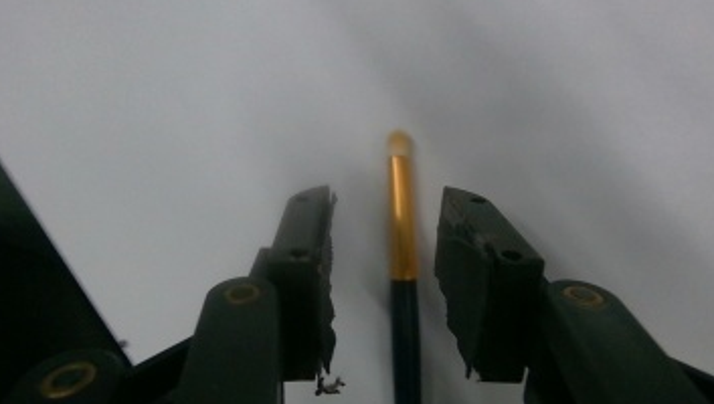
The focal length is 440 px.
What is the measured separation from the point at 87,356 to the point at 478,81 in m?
0.12

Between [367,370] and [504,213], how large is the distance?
0.204 ft

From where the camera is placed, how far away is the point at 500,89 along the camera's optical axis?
0.14 meters

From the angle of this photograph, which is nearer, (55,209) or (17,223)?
(55,209)

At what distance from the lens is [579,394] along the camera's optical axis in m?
0.06

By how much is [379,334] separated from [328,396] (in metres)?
0.02

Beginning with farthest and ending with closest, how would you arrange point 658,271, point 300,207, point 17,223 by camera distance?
1. point 17,223
2. point 658,271
3. point 300,207

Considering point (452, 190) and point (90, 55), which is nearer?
point (452, 190)

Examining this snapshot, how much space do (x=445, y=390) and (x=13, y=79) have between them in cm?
17.6

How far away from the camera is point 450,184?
0.13 meters

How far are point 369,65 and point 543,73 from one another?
0.05 metres

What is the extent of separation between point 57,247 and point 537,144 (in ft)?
0.51

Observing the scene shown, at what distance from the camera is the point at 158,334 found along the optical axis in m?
0.14

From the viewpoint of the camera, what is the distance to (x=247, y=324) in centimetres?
6.4

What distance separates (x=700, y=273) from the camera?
4.96 inches

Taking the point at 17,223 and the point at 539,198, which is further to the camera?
the point at 17,223

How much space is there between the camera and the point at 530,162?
132 millimetres

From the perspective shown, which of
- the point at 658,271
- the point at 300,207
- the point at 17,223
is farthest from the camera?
the point at 17,223

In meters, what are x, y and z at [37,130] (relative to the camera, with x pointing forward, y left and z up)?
(0.145, 0.109, 0.024)

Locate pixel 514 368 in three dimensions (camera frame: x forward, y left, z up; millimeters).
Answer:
(78, -28, -29)

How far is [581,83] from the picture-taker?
13.3cm

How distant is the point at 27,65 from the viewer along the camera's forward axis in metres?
0.15

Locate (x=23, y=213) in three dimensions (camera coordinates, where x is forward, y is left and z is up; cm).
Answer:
(19.4, 15.2, -0.5)
